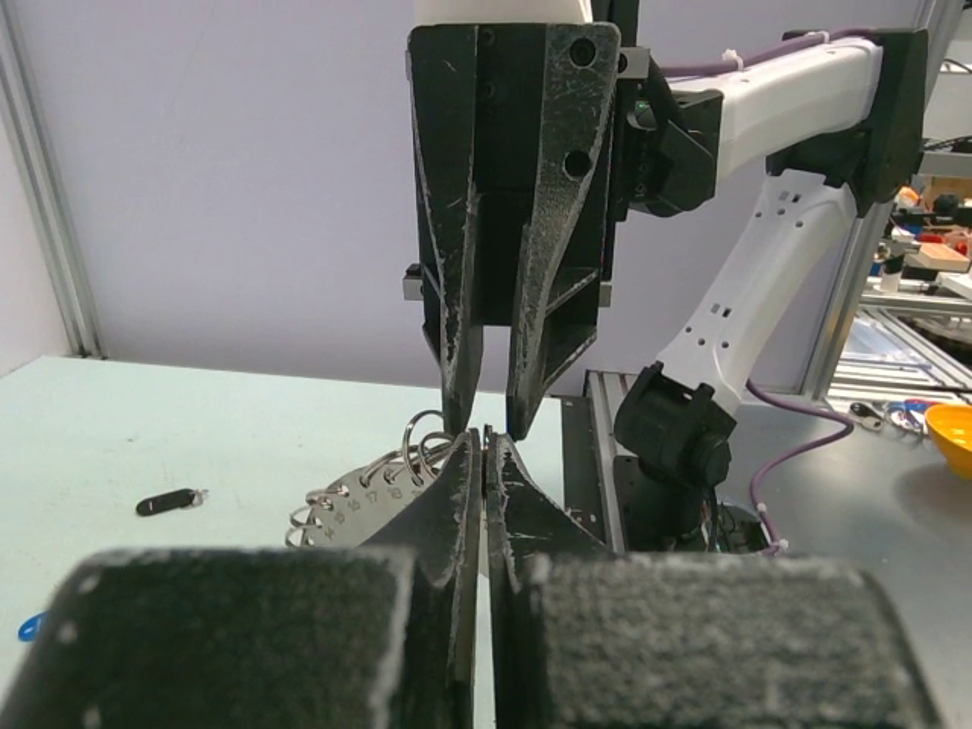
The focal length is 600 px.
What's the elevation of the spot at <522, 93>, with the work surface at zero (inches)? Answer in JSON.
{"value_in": 14.2}
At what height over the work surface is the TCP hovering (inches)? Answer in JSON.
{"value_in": 11.1}
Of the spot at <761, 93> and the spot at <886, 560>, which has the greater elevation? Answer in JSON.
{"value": "spot at <761, 93>"}
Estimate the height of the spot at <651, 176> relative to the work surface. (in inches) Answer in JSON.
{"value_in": 12.8}
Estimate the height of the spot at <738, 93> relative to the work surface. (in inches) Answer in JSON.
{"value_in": 14.3}
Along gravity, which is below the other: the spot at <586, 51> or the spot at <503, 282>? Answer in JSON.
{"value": "spot at <503, 282>"}
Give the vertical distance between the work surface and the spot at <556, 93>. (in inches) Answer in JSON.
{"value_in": 14.2}
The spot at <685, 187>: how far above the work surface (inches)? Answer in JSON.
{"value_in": 12.5}
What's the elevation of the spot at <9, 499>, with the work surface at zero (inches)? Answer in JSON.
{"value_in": 0.0}
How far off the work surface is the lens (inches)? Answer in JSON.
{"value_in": 14.4}
